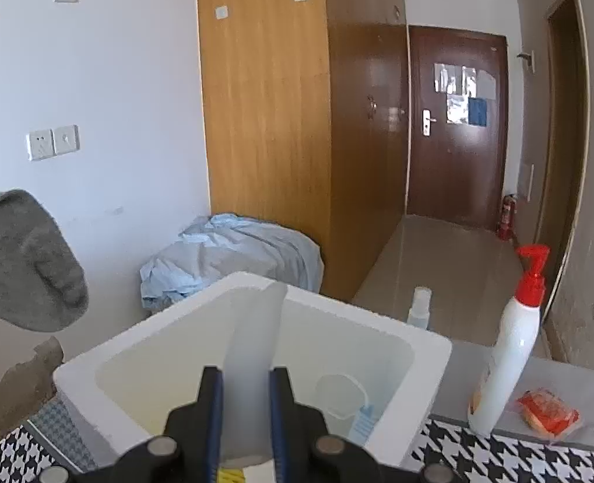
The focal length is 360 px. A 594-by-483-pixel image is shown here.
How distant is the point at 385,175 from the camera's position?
7.991 ft

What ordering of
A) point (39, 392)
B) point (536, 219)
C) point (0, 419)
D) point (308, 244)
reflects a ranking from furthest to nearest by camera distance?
point (536, 219) > point (308, 244) > point (39, 392) > point (0, 419)

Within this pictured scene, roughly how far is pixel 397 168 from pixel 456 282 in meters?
1.094

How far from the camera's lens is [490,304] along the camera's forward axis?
2018 millimetres

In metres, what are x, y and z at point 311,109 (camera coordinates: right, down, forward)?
(0.067, -0.506, 1.306)

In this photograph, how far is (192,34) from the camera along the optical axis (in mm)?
1327

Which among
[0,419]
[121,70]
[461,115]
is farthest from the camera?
[461,115]

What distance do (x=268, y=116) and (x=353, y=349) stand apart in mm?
1300

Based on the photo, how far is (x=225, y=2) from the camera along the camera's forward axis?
4.132ft

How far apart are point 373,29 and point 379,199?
110.5 centimetres

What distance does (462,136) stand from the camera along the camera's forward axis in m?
3.235

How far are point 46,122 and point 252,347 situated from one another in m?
1.090

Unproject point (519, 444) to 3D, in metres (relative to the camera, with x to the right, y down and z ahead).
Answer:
(0.249, 0.201, 0.282)

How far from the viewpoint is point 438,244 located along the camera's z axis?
2912mm

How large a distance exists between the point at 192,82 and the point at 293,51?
1.507 ft

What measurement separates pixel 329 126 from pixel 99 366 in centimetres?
126.4

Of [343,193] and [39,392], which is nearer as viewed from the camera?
[39,392]

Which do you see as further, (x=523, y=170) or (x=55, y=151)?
(x=523, y=170)

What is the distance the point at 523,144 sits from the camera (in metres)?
2.926

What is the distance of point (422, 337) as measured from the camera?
0.686 ft

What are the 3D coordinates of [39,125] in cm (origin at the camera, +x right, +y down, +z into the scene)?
(-73.3, -37.5, 81.4)

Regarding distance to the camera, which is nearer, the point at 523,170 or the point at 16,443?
the point at 16,443

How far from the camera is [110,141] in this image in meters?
1.072
